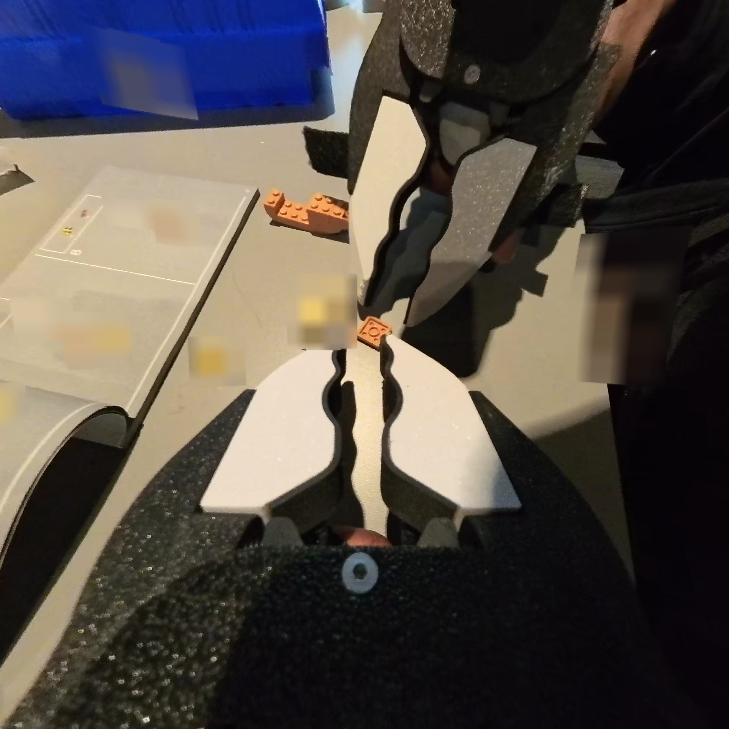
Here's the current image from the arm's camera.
What is the depth value of point x=518, y=203?
Answer: 12.8 centimetres
depth of point x=30, y=33
Answer: 22.1 centimetres
Which has the lower depth value, point x=100, y=148 or point x=701, y=676?
Answer: Point x=701, y=676
Work out which of point x=506, y=38 and point x=51, y=476 is closer to the camera.
Answer: Point x=506, y=38
